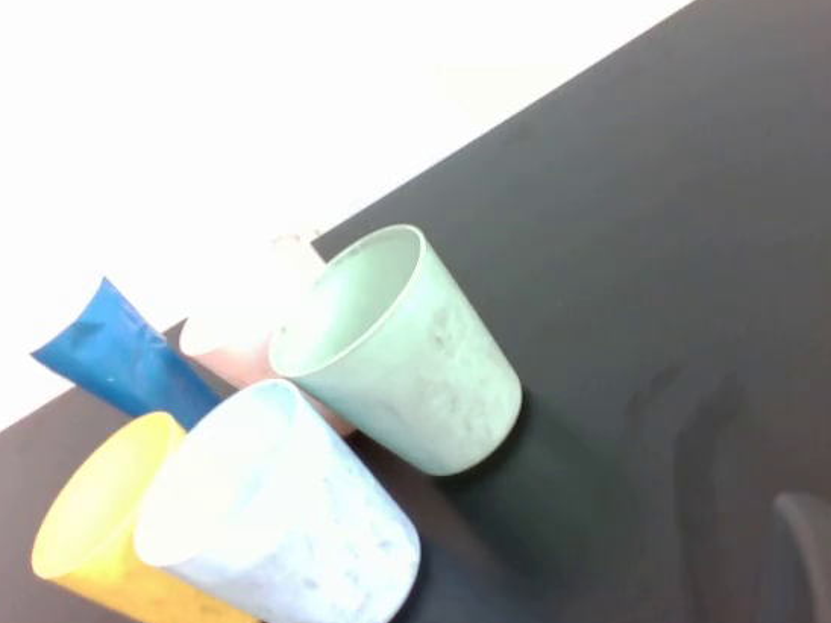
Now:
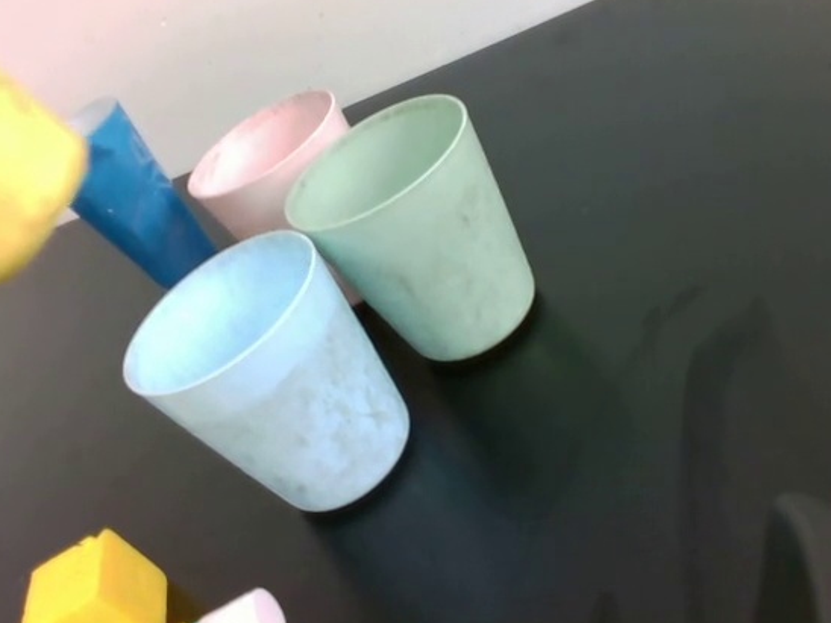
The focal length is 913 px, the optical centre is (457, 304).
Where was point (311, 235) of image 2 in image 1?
[295, 380]
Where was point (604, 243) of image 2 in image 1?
[580, 336]
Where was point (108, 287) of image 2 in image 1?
hidden
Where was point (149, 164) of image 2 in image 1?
[142, 328]
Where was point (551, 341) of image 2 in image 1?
[543, 442]
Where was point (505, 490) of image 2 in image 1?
[518, 602]
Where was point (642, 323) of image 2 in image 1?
[625, 412]
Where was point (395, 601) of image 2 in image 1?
out of view
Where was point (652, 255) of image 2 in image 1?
[626, 342]
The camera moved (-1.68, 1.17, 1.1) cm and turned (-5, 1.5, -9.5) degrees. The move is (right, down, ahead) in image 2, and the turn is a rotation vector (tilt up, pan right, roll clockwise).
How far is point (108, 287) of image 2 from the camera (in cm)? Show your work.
Match in image 1: hidden, so can't triangulate
Depth ≈ 57.3 cm
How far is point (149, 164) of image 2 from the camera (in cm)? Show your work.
Match in image 1: (142, 328)
Lens distortion: small
Corrected for the turn = (142, 328) rotated by (5, -1.5, 9.5) degrees = (121, 193)
Parallax in y = 193 - 164 = 29 px
Pixels from centre = 193 - 304 = -111 px
Depth = (focal length * move down - pixels from centre * move ahead) / parallax = (913 * 1.17 - (-111) * 1.1) / 29 = (1068.21 - (-122.1)) / 29 = 1190.31 / 29 = 41.0 cm
